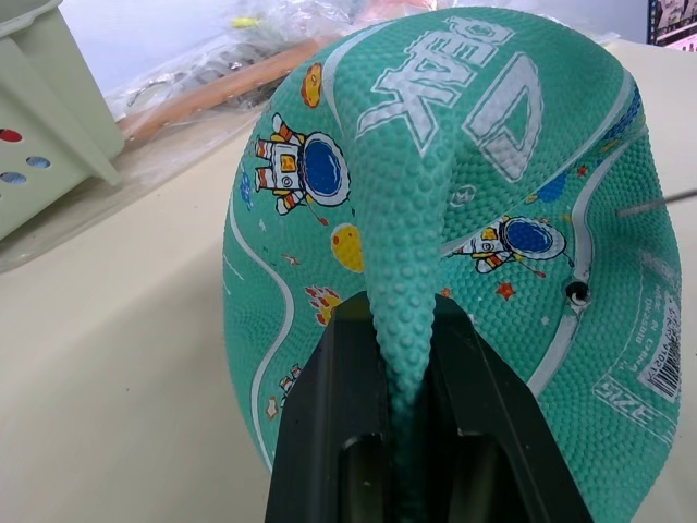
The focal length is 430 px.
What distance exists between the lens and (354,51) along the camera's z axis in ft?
0.296

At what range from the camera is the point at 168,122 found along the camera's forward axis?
38.5 centimetres

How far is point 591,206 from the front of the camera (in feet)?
0.499

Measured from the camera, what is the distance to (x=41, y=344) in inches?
9.33

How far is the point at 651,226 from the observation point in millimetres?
152

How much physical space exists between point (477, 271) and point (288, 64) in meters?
0.384

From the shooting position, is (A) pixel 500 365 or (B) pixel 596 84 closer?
(A) pixel 500 365

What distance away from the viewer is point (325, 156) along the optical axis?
0.342 ft

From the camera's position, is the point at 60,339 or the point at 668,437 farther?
the point at 60,339

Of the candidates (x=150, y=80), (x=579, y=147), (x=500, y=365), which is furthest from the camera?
(x=150, y=80)

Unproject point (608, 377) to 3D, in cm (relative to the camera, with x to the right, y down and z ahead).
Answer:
(7.5, 3.4, 12.3)

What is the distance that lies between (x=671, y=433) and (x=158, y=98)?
0.440m

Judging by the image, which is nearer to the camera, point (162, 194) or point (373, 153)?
point (373, 153)

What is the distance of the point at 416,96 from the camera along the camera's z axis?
75 millimetres

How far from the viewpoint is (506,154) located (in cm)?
8.5

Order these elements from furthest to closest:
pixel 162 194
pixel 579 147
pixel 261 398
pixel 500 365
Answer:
pixel 162 194
pixel 261 398
pixel 579 147
pixel 500 365

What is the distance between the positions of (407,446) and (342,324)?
2.1 cm

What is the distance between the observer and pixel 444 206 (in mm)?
70

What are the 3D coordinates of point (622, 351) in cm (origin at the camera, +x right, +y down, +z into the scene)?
(8.2, 2.7, 12.7)

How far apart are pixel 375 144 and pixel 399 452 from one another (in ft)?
0.158

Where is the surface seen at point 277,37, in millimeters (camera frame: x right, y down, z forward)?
(-79, -248, 479)

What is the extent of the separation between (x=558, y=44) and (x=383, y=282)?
8.2 cm

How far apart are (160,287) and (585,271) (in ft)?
0.749
